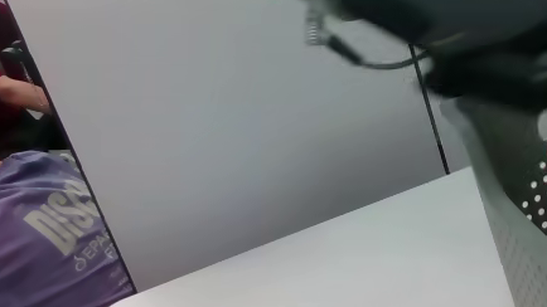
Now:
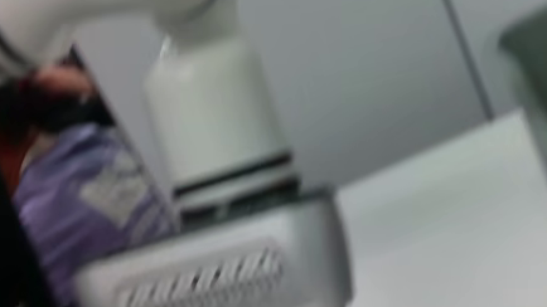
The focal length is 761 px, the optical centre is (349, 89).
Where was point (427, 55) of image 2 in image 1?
[386, 103]
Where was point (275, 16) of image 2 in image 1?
[238, 56]
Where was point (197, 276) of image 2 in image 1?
moved
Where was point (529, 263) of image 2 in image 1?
out of view
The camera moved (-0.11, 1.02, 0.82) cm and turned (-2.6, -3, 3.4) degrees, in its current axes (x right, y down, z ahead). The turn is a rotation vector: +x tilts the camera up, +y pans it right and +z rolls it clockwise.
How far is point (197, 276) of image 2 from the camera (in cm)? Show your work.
Same point in image 1: it moved, so can't triangulate
Depth by eye ≈ 32.8 cm
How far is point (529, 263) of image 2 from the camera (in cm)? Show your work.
Same point in image 1: out of view, so can't triangulate
Depth by eye ≈ 55.0 cm
